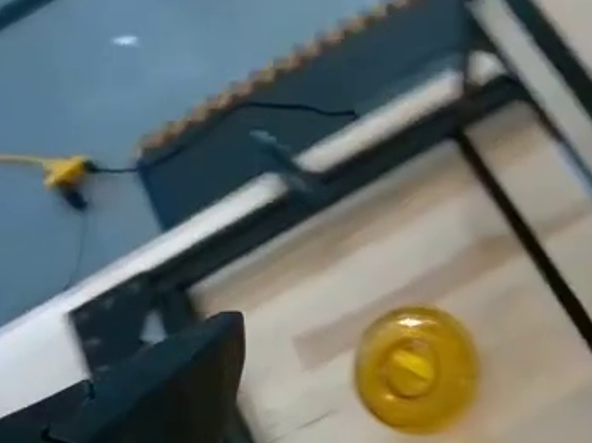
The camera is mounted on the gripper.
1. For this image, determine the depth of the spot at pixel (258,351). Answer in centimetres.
The spot at pixel (258,351) sits about 38.1 centimetres away.
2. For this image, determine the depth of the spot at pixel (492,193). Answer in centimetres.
The spot at pixel (492,193) sits about 36.5 centimetres away.
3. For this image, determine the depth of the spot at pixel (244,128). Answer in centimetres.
The spot at pixel (244,128) sits about 139.6 centimetres away.
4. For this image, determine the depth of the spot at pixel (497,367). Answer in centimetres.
The spot at pixel (497,367) sits about 33.3 centimetres away.
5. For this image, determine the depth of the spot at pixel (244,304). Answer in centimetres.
The spot at pixel (244,304) sits about 39.3 centimetres away.
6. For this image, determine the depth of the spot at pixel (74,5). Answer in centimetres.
The spot at pixel (74,5) sits about 168.3 centimetres away.
